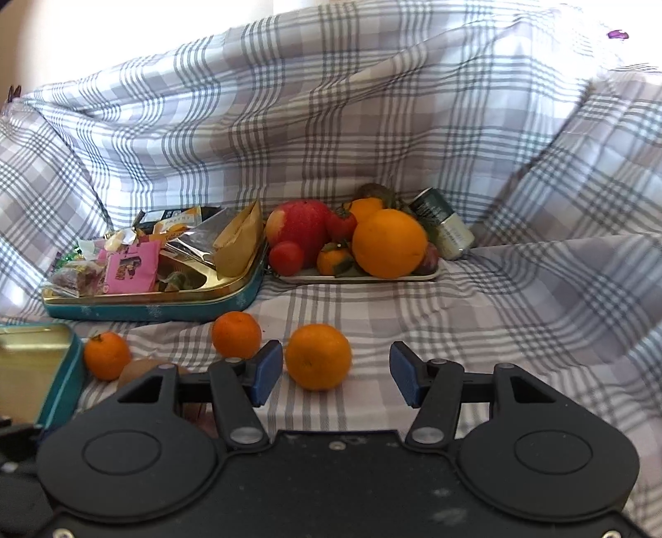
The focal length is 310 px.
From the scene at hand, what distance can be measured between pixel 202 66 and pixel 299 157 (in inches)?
7.48

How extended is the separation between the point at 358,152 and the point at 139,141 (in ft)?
0.98

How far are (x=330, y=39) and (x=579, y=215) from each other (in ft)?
1.13

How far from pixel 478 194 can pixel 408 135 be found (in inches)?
4.75

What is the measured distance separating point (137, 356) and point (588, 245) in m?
0.38

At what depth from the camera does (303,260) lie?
302mm

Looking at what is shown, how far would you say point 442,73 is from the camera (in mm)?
301

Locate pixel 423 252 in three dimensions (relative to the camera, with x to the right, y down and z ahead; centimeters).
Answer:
(7.9, -1.9, 28.6)

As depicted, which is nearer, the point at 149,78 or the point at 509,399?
the point at 509,399

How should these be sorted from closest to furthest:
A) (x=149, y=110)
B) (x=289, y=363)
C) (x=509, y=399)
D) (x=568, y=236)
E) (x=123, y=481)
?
(x=123, y=481) → (x=509, y=399) → (x=289, y=363) → (x=568, y=236) → (x=149, y=110)

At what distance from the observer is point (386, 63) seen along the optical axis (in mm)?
290

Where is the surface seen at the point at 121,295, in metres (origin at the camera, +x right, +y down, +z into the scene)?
(-0.213, 0.023, 0.246)

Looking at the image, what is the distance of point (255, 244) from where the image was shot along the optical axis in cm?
32.0

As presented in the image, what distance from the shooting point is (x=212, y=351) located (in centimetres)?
22.9

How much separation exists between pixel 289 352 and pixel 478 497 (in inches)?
6.62

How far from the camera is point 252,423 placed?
6.0cm

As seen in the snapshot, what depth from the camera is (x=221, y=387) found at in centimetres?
7.5

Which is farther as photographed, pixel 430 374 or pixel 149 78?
pixel 149 78

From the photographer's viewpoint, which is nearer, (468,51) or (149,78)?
(468,51)

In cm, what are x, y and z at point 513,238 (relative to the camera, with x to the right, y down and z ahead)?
(20.8, -4.1, 32.7)

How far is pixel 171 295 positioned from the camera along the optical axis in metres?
0.25

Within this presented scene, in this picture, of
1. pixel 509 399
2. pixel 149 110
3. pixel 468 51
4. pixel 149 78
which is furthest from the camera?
pixel 149 110

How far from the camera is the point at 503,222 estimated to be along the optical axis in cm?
33.8
